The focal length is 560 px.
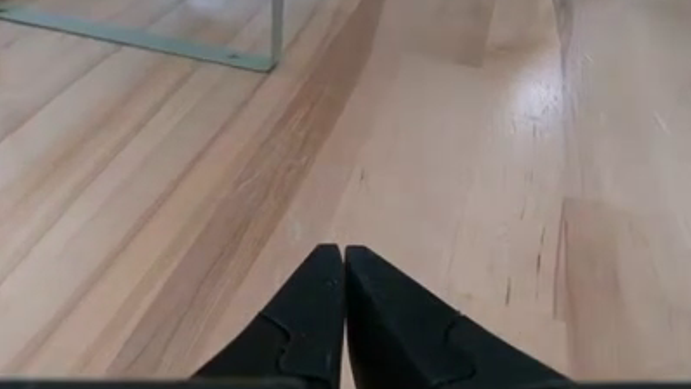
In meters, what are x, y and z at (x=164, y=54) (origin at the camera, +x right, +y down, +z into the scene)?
(-0.110, -0.084, 0.327)

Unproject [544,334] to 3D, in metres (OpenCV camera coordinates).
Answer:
(0.068, 0.048, 0.202)

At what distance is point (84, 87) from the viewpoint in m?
0.294

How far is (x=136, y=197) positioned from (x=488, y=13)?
0.292 metres

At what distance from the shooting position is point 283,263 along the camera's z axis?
0.704 ft

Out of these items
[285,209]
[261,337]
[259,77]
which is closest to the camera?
[261,337]

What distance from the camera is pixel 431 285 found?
0.214 meters

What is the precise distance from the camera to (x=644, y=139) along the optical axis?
30.2 centimetres

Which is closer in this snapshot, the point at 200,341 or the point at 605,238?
the point at 200,341

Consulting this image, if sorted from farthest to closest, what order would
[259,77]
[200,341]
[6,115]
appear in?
[259,77]
[6,115]
[200,341]

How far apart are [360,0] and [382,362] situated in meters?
0.371

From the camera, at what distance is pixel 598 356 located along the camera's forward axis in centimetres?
19.8

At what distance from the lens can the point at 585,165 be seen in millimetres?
280

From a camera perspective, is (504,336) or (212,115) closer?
(504,336)

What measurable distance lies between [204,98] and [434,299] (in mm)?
239

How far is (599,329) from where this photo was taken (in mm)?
207

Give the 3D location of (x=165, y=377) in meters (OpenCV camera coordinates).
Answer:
(-0.057, 0.058, 0.174)

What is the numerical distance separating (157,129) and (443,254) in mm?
150

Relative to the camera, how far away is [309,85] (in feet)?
1.027

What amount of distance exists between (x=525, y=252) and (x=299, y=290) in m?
0.167

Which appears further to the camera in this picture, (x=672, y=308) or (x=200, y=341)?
(x=672, y=308)

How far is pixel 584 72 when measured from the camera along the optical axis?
354 millimetres

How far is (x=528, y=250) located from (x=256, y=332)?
183mm
